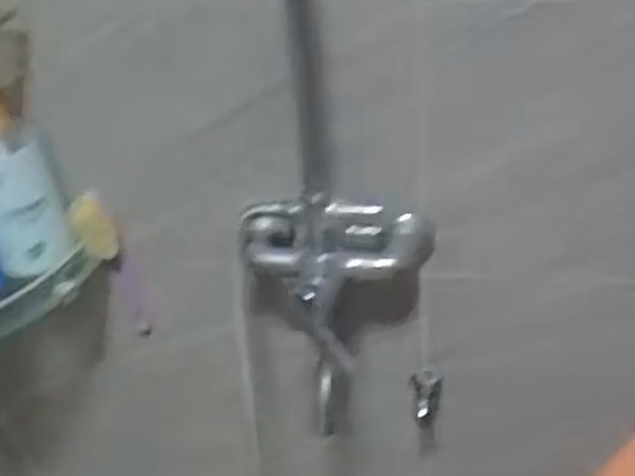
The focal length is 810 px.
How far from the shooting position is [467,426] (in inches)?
42.23

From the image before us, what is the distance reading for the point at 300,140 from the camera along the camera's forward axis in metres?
0.784

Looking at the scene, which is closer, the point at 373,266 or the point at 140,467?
the point at 373,266

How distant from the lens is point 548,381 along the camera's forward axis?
1006 mm

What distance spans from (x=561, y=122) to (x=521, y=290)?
0.598ft

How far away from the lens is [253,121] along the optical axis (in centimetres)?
77.9

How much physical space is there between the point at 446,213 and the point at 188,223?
288 millimetres

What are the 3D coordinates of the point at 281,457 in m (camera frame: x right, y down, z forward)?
(-0.051, 0.316, 1.156)

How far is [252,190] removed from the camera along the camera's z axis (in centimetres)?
84.7

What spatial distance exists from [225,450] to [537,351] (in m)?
0.491

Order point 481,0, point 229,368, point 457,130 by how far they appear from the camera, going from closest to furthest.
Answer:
point 481,0, point 457,130, point 229,368

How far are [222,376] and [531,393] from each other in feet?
1.328

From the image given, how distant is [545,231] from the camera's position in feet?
2.673

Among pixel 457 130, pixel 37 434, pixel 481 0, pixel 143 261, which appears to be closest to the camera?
pixel 481 0

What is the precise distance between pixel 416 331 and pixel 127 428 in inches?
19.02

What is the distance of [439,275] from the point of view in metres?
0.893

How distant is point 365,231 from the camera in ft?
2.516

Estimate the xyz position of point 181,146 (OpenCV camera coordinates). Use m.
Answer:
(-0.136, -0.092, 0.822)

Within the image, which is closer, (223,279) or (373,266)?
(373,266)

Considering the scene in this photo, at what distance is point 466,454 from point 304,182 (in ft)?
1.722

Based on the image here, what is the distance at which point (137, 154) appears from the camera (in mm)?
842

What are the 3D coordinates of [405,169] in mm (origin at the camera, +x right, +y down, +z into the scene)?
(88, -68, 804)

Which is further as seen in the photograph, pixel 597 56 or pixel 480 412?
pixel 480 412
